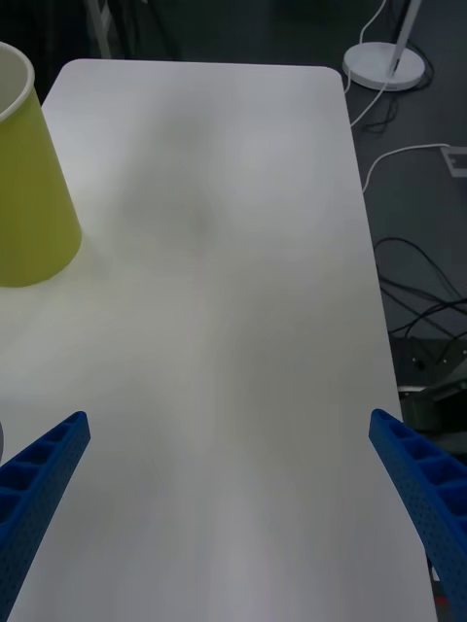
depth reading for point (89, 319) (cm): 50.0
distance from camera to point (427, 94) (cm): 218.6
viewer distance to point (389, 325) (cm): 138.8
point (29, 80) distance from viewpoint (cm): 37.8
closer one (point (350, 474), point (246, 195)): point (350, 474)
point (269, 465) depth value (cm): 40.9
